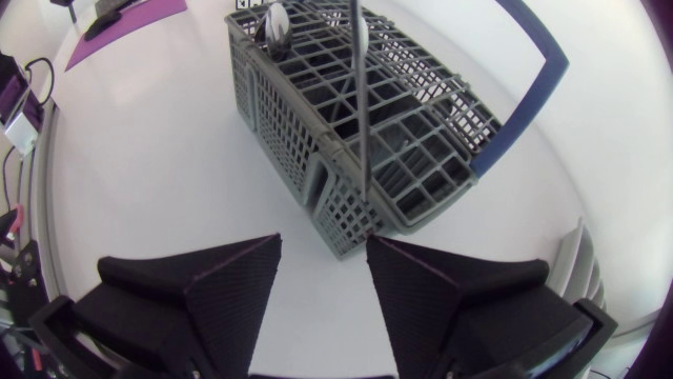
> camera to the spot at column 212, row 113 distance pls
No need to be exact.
I'd say 25 centimeters.
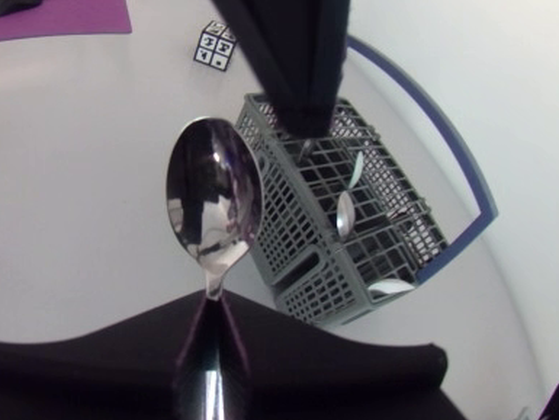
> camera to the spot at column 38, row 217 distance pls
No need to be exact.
I'd say 26 centimeters.
